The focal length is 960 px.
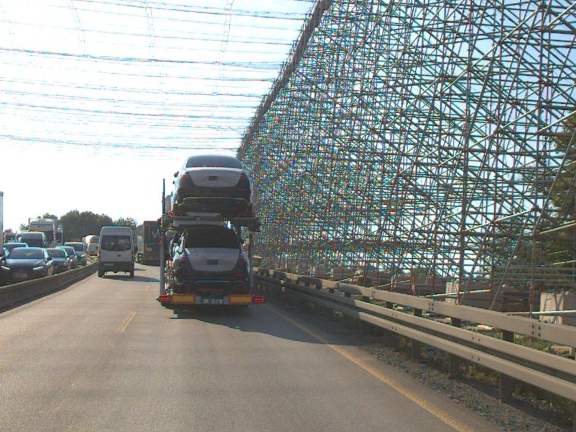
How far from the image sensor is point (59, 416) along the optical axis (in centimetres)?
876

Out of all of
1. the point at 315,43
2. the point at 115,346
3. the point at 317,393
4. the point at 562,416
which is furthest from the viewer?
the point at 315,43

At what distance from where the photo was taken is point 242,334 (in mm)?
17769

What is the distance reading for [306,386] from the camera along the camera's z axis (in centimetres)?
1110

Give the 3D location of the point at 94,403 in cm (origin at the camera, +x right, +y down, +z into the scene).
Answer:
(-192, 178, 942)

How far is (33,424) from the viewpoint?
8.28 meters

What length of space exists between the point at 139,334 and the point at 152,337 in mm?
624

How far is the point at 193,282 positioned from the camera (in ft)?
73.2

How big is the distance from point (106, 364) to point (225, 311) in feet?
37.8

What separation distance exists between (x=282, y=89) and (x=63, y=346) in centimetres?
6600

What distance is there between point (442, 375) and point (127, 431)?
5.20 metres

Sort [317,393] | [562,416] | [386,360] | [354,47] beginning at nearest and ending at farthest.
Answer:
[562,416]
[317,393]
[386,360]
[354,47]

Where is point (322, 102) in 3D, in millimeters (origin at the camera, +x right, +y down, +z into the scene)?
(1887, -5836, 52151)

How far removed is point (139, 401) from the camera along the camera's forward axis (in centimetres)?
962

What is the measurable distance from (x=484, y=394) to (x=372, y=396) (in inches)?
52.8

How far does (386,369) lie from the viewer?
1261 cm

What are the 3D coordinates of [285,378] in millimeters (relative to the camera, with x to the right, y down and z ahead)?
(-34, 1877, 11534)

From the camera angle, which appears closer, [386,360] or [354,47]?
[386,360]

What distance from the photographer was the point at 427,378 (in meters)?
11.9

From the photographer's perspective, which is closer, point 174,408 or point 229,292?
point 174,408

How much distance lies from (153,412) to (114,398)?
912 millimetres

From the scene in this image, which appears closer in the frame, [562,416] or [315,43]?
[562,416]

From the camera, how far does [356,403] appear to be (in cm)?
974
